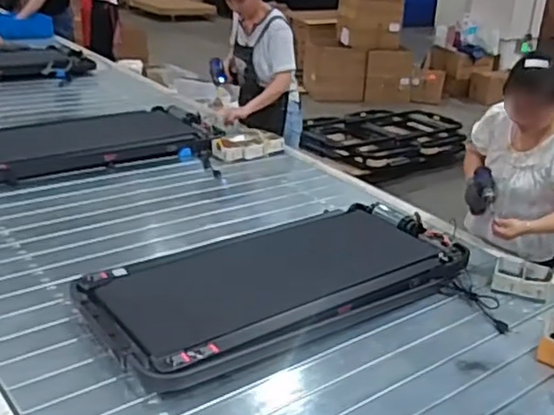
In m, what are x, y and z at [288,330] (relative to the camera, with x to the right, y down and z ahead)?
(0.030, 0.323, 1.628)

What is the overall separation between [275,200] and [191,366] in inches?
50.09

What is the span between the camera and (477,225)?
235.8 centimetres

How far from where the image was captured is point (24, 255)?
7.047 ft

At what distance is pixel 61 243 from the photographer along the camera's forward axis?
2.199 metres

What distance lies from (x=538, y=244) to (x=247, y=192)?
1.241 m

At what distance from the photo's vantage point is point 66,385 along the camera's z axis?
1.537m

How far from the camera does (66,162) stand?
2841mm

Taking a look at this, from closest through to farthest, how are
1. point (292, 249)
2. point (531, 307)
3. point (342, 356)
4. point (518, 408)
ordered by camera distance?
point (518, 408), point (342, 356), point (531, 307), point (292, 249)

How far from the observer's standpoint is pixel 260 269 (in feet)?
6.385

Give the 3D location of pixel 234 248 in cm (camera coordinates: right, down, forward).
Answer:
(-12.5, 13.0, 196.4)

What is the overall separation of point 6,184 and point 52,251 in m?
0.664

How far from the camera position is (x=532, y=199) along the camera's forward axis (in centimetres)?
205.6

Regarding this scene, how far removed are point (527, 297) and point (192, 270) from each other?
1.033m

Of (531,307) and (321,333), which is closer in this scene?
(321,333)

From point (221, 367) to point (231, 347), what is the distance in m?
0.055

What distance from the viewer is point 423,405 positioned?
4.607 ft

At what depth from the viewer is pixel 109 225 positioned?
2.337 m

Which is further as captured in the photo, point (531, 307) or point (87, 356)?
point (531, 307)

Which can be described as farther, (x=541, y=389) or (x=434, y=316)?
(x=434, y=316)

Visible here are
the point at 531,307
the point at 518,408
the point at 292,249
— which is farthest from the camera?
the point at 292,249

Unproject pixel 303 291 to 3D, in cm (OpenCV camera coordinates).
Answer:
(8.1, 25.9, 190.7)

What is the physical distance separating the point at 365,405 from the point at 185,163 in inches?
68.11
